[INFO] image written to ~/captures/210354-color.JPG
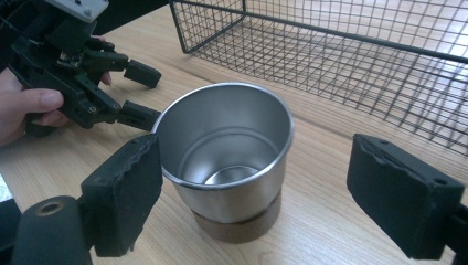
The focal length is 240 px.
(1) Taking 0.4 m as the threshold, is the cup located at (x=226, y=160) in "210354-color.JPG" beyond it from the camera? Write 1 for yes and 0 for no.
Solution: 0
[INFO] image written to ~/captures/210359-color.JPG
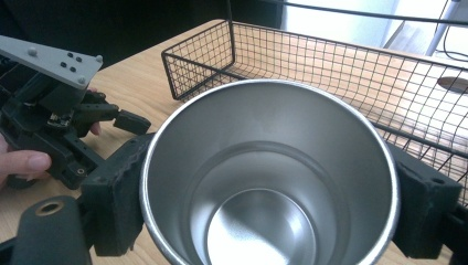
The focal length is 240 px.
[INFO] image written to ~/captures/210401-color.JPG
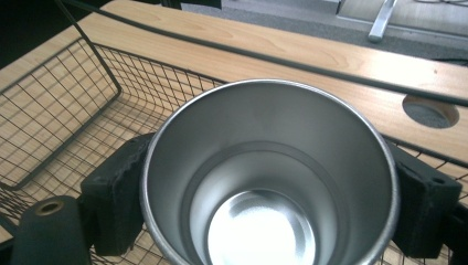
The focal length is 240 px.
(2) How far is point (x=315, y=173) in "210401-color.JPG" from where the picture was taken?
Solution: The depth is 0.101 m.
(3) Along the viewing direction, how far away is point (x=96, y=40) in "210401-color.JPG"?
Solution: About 0.389 m.
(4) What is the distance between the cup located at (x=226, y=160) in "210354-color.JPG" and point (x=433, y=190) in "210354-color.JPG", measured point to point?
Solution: The distance is about 0.146 m.
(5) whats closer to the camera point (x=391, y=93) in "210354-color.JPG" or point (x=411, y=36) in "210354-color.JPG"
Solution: Point (x=391, y=93) in "210354-color.JPG", I think.
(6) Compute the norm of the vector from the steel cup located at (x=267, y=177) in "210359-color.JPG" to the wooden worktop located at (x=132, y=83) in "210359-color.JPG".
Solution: I'd say 0.385 m.
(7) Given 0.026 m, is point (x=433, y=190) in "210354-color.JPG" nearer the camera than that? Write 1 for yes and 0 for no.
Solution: 0
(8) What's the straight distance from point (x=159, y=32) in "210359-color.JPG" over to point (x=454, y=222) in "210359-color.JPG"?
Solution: About 1.463 m.
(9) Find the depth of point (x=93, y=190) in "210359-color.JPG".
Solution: Depth: 0.061 m.
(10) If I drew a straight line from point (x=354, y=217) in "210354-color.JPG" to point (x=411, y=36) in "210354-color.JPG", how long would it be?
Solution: Roughly 0.294 m.
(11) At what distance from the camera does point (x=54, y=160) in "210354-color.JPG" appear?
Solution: It's roughly 0.244 m from the lens.
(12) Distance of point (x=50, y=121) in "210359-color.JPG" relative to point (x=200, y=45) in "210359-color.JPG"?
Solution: 0.384 m
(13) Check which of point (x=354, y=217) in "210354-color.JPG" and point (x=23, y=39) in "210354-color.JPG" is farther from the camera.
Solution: I'd go with point (x=23, y=39) in "210354-color.JPG".
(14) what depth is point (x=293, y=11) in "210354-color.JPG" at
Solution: 0.427 m or so.
